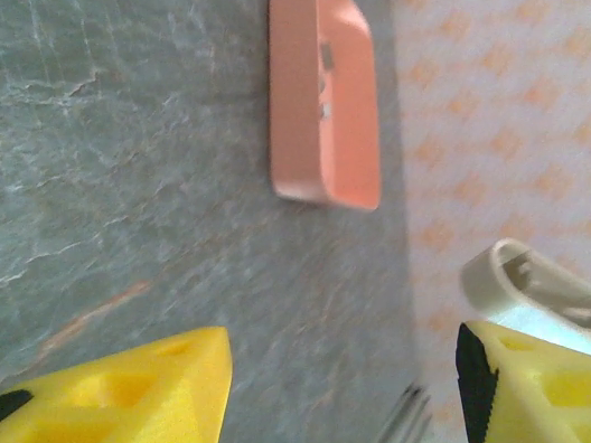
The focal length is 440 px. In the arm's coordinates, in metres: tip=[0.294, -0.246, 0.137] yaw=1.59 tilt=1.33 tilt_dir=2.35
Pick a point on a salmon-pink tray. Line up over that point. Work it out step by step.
Salmon-pink tray: pixel (350, 138)
Going straight down, the gripper lands: left of the picture
Error right in the picture ≈ 0.279 m
Error up in the picture ≈ 0.166 m
Picture right, in the arm's axes = (cos(yaw), sin(yaw)) = (cos(1.59), sin(1.59)) = (-0.019, 1.000)
Picture up, in the arm's axes = (-sin(yaw), cos(yaw)) = (-1.000, -0.019)
Move = error right × picture right + error up × picture up = 0.279 × (-0.019, 1.000) + 0.166 × (-1.000, -0.019) = (-0.171, 0.276) m
New position = tip + move = (0.294, -0.246) + (-0.171, 0.276) = (0.123, 0.030) m
Distance to move = √((-0.171)² + 0.276²) = 0.325 m
Lined up before the move (within 0.02 m)? 0.325 ≥ 0.02, so no
